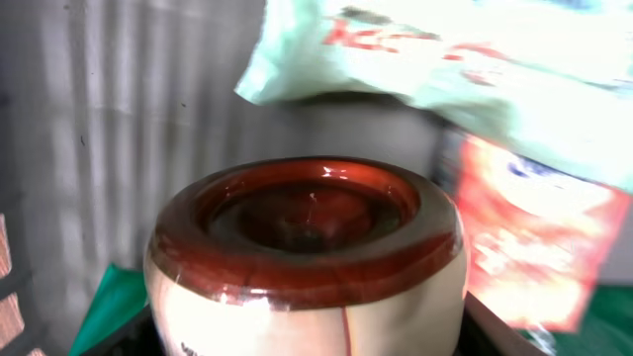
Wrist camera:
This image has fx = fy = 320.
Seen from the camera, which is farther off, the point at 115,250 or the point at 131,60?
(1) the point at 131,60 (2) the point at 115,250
2

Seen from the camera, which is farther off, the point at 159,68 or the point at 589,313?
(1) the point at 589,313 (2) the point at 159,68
1

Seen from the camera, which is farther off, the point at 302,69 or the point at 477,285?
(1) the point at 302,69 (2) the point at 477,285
2

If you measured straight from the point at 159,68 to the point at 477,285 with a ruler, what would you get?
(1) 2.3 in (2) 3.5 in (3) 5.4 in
3

